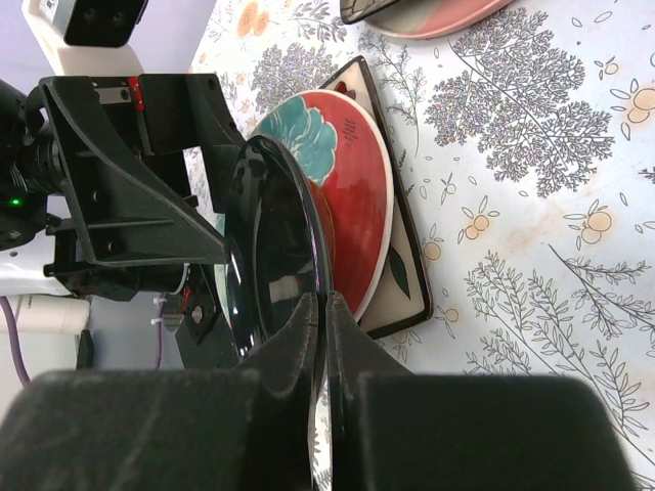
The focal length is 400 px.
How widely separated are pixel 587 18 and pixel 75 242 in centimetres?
46.3

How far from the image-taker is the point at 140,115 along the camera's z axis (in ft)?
0.767

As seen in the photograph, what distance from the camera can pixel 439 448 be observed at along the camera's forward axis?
0.100 ft

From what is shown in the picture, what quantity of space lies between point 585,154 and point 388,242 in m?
0.121

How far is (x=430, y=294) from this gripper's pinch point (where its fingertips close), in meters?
0.110

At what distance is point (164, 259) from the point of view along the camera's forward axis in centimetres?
21.4

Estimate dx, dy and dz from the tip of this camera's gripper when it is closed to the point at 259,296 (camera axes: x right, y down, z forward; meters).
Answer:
(-0.039, 0.008, 0.086)

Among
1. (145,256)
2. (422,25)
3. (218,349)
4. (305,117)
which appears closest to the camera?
(145,256)

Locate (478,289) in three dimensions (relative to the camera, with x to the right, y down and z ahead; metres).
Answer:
(0.089, 0.024, 0.236)

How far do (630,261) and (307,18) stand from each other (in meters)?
0.356

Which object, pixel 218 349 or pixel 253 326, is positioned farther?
pixel 218 349

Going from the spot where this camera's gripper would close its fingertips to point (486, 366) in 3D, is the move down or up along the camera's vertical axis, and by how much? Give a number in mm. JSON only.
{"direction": "down", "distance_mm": 47}

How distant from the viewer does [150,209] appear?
0.673 feet

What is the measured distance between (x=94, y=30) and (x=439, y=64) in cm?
21.5

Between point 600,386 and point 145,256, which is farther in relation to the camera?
point 145,256

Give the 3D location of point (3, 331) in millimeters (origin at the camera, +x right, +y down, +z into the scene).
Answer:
(-648, 164, 795)

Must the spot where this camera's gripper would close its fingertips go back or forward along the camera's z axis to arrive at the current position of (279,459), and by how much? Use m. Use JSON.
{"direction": "back", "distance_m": 0.093}

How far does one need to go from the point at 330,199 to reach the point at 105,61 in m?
0.168

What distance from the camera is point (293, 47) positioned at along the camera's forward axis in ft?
1.343

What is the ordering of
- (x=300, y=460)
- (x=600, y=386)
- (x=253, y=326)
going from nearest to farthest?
(x=300, y=460), (x=600, y=386), (x=253, y=326)

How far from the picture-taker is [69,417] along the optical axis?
0.105 feet

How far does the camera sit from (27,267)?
393 millimetres

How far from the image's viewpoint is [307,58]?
38.9cm

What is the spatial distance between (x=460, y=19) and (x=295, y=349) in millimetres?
251

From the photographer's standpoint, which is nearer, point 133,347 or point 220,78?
point 220,78

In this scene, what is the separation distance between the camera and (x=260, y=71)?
17.82 inches

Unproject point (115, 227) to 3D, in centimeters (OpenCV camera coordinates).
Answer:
(-11.6, -1.2, 21.8)
